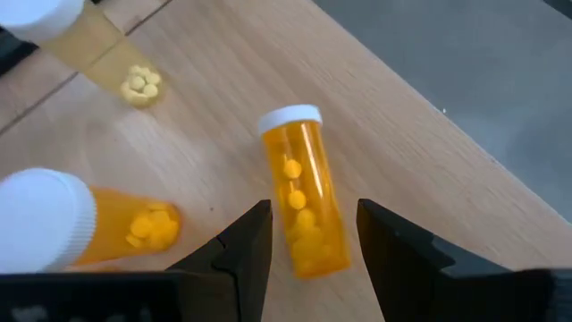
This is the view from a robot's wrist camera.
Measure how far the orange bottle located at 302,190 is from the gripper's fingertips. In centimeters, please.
~1.0 cm

